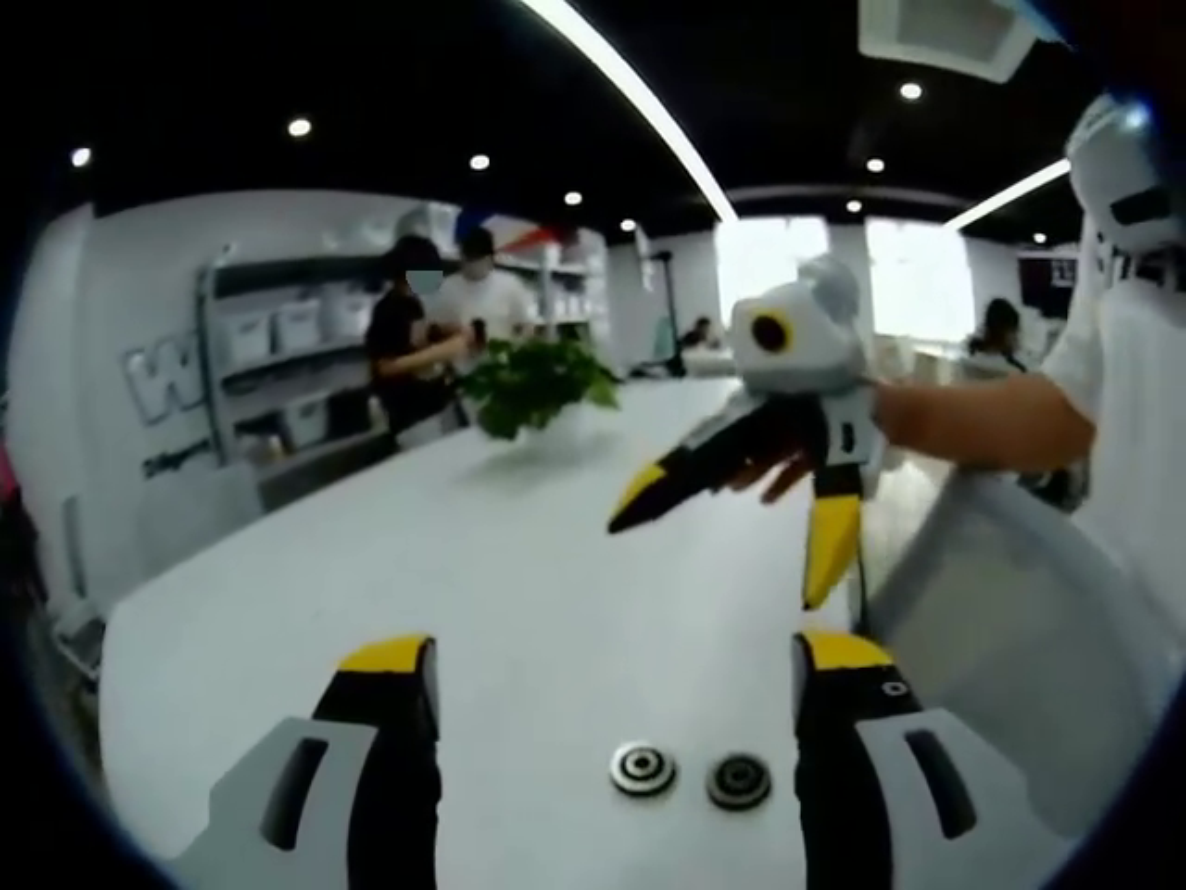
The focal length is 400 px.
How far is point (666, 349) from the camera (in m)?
2.103
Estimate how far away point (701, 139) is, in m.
2.855
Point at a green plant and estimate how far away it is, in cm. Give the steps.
Position in the image: (521, 384)
Endpoints: (472, 399), (595, 361)
Span in pixels = √((595 − 472)² + (399 − 361)²) = 129 px
Actual span ≈ 29.0 cm
Depth = focal length × actual span / span in pixels = 400 × 29.0 / 129 = 89.9 cm
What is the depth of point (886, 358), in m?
3.889
